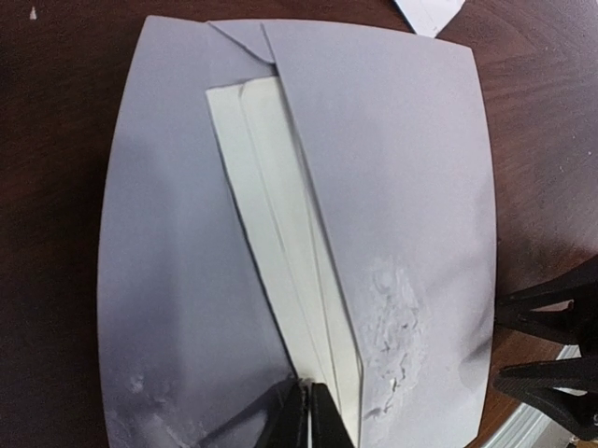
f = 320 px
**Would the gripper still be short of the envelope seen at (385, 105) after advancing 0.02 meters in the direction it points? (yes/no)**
yes

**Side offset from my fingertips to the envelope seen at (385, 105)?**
Should be 0.9 inches to the right.

